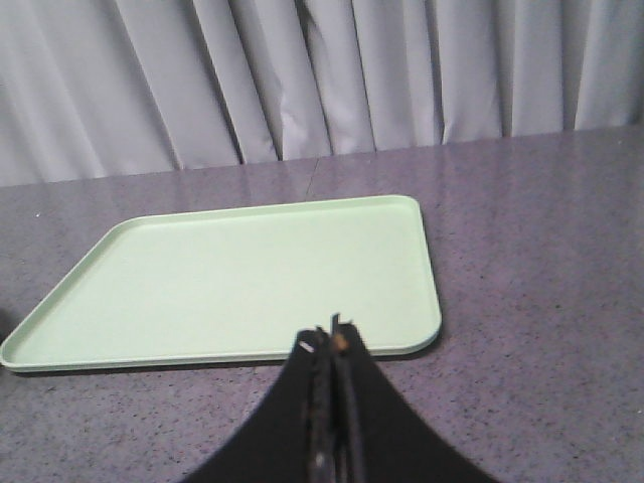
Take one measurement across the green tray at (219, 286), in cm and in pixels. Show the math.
True size ≈ 37.6 cm
Opposite edges: (52, 290), (430, 273)
Size in pixels = sqrt((430 - 52)^2 + (290 - 273)^2) = 378 px
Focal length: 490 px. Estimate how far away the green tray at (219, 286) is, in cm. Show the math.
Depth = focal length * true size / size in pixels = 490 * 37.6 / 378 = 48.7 cm
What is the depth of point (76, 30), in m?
0.746
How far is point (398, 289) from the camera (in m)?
0.440
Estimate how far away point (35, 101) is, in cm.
81.1
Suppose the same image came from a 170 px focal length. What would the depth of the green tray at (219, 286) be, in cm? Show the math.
Depth = focal length * true size / size in pixels = 170 * 37.6 / 378 = 16.9 cm
